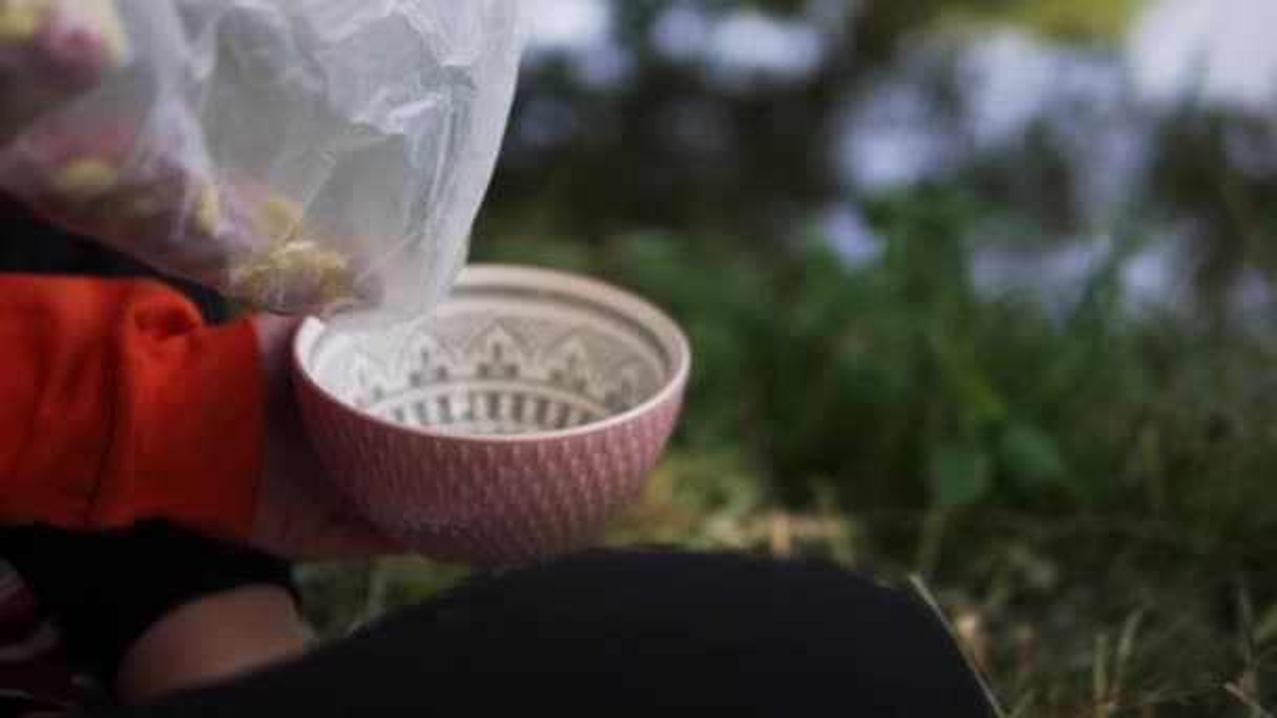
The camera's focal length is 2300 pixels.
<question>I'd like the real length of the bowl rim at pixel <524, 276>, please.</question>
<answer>roughly 5.9 inches</answer>
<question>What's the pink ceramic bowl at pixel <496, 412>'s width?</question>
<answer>roughly 5.6 inches</answer>
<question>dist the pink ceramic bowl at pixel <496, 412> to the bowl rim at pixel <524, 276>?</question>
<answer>roughly 2.2 inches</answer>
